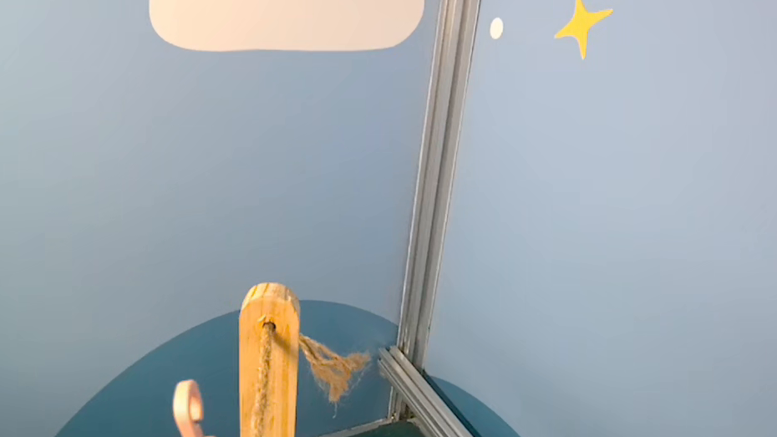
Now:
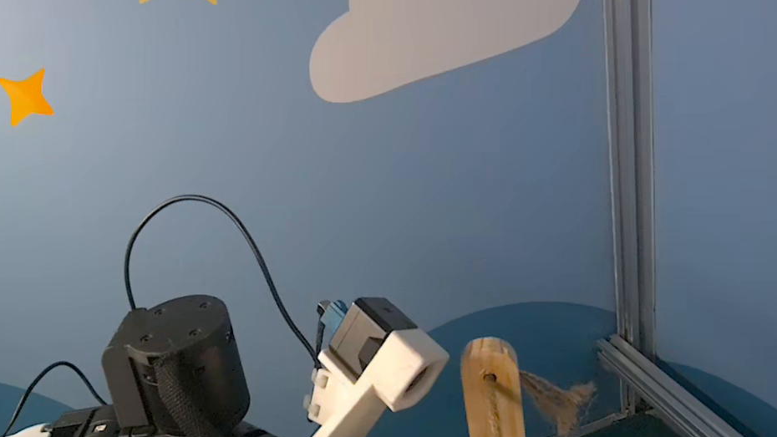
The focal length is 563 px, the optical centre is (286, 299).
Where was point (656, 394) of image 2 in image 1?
[419, 404]
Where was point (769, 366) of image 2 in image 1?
[510, 388]
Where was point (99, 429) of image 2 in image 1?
moved
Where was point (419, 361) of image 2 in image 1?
moved
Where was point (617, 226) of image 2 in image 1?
[413, 246]
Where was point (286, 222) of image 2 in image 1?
[95, 161]
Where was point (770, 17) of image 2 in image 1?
[560, 83]
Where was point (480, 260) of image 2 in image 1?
[291, 251]
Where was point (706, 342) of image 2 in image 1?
[466, 362]
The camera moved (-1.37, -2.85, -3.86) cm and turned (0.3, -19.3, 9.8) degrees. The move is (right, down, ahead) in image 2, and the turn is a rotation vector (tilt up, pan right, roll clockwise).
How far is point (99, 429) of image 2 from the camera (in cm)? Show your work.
Match in image 1: it moved, so can't triangulate
Estimated depth ≈ 34.4 cm
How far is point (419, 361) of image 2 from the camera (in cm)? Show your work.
Match in image 1: it moved, so can't triangulate
Estimated depth ≈ 25.6 cm
